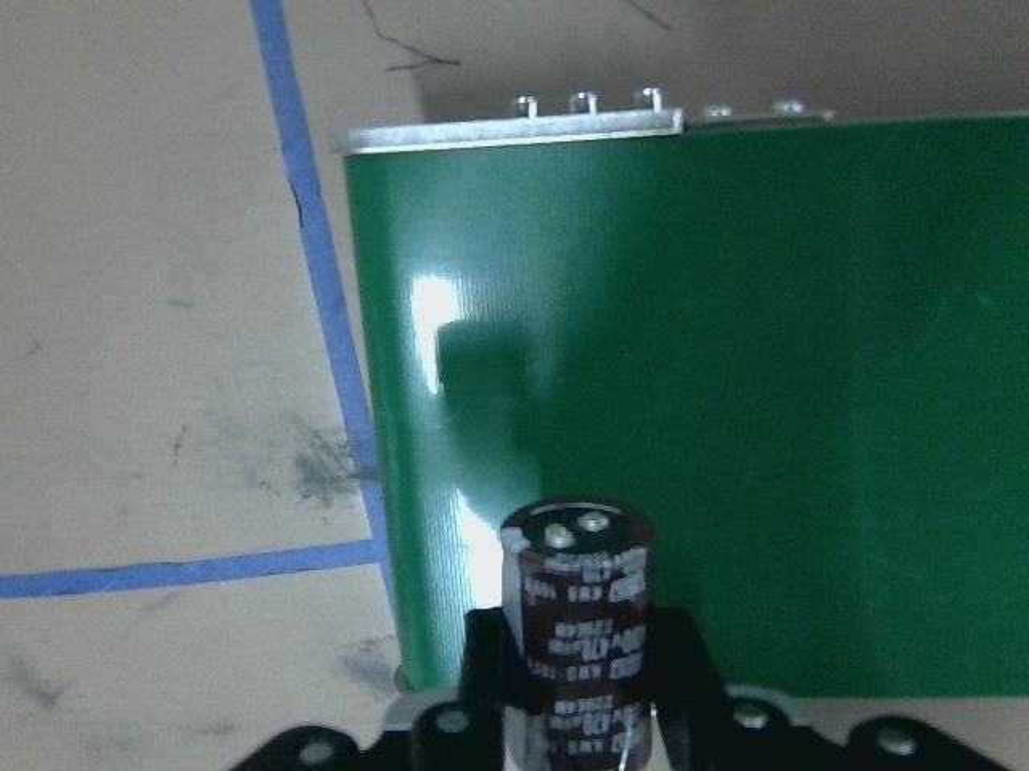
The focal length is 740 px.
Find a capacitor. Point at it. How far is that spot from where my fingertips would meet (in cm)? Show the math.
Where the fingertips would meet: pixel (576, 655), depth ≈ 16.0 cm
Capacitor: pixel (576, 554), depth ≈ 13.7 cm
Forward = object depth - fingertip depth = 13.7 - 16.0 = -2.3 cm
Right of the fingertips ≈ -0.2 cm
Down from the fingertips ≈ -2.7 cm
Distance = √(forward² + right² + down²) = √((-2.3)² + (-0.2)² + (-2.7)²) = 3.6 cm
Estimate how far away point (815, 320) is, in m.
0.178
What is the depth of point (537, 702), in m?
0.143
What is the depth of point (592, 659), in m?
0.138
